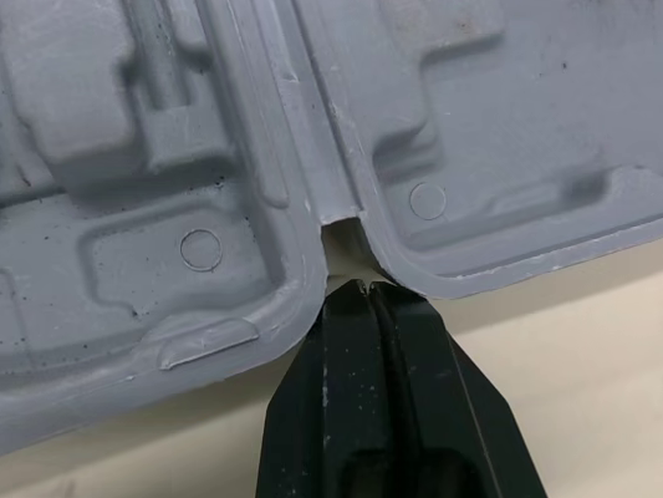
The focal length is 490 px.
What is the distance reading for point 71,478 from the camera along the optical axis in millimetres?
89

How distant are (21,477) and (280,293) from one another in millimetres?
60

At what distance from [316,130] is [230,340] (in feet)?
0.127

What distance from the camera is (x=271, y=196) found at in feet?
0.266

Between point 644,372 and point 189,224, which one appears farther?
point 644,372

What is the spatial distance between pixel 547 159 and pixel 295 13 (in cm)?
6.4

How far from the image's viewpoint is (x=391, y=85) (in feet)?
0.300

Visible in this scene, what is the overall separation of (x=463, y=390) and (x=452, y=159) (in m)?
0.057

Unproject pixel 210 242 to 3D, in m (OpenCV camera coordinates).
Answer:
(-0.024, -0.001, 0.095)

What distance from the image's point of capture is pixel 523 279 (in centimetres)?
9.0

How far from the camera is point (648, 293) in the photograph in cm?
12.4

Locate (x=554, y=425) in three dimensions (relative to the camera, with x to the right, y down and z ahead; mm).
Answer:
(54, 42, 115)

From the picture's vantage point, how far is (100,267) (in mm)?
93

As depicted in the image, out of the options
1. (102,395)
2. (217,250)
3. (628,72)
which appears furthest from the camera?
(628,72)

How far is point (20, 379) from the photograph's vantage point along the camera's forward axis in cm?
8.0

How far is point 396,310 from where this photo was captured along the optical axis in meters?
0.080

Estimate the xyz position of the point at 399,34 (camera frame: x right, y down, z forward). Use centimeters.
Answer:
(1.4, -4.3, 9.7)

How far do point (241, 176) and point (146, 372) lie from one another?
3.8cm

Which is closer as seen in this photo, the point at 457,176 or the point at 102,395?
the point at 102,395

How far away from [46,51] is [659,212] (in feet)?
0.392

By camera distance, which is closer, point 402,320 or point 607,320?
point 402,320

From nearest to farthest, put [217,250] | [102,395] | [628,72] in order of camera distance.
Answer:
1. [102,395]
2. [217,250]
3. [628,72]

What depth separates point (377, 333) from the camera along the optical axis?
0.075 meters
